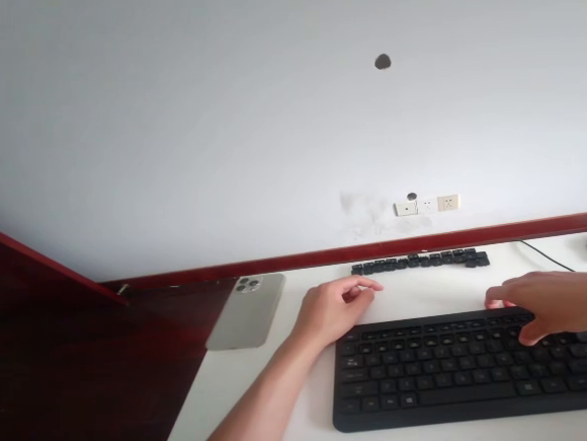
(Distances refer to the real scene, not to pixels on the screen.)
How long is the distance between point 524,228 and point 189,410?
1346mm

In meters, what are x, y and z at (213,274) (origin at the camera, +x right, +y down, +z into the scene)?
(-0.442, 0.417, 2.002)

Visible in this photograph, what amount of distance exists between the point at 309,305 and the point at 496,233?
111.8 cm

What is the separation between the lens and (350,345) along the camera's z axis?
0.339 m

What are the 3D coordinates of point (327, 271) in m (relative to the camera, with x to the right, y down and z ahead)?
(0.051, 0.105, 0.511)

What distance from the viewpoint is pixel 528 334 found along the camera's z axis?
0.783ft

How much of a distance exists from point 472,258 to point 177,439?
0.453 metres

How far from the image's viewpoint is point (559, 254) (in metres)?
0.351

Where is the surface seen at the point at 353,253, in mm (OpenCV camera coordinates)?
(285, 202, 1546)

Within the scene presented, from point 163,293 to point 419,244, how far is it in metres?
1.524

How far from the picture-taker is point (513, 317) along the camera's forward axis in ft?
0.926

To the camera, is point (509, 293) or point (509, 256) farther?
point (509, 256)

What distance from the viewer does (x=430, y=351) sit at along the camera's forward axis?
0.936 ft

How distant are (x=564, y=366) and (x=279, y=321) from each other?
363 millimetres

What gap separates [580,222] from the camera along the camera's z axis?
111.9 centimetres

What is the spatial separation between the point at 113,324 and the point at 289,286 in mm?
1955

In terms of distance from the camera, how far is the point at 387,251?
139.0cm

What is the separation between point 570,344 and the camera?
0.741ft

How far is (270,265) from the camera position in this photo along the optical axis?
181.0cm
